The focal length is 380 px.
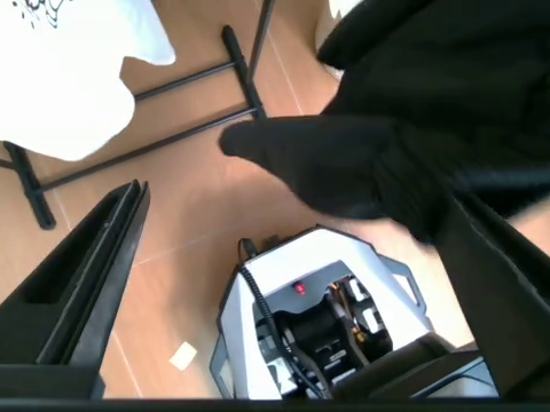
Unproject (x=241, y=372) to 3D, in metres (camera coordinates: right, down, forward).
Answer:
(-0.082, 0.401, 0.894)

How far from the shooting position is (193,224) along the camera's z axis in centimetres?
116.5

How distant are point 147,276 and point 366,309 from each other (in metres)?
0.651

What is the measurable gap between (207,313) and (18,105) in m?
0.818

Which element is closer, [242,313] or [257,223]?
[242,313]

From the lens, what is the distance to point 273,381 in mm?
949

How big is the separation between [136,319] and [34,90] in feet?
2.606

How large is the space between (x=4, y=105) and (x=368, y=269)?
2.672 feet

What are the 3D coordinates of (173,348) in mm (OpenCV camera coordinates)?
(-308, 433, 1119)

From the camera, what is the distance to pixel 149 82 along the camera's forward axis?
3.824 ft

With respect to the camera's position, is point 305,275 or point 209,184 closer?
point 305,275

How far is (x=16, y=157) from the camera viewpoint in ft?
3.513

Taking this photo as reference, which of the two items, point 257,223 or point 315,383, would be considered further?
point 257,223

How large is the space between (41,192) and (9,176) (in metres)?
0.113

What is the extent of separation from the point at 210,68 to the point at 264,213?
0.497m

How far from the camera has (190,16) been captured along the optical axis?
1191 millimetres

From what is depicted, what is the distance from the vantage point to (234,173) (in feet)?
3.928

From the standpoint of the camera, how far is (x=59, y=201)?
43.70 inches

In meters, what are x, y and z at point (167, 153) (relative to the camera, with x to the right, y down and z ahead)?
(-0.340, -0.166, 1.171)

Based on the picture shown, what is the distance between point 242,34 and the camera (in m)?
1.215

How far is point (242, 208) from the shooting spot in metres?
1.191
